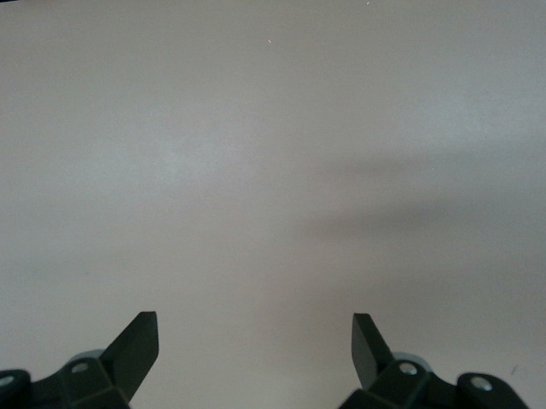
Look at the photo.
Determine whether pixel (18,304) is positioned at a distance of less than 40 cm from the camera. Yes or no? No.
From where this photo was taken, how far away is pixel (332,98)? About 50.4 cm.
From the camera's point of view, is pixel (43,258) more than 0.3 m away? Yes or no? Yes.
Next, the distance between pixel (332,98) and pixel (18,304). About 65.1 cm.
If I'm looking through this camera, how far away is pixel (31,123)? About 53.9 cm.
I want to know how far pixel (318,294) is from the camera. About 55.6 cm.
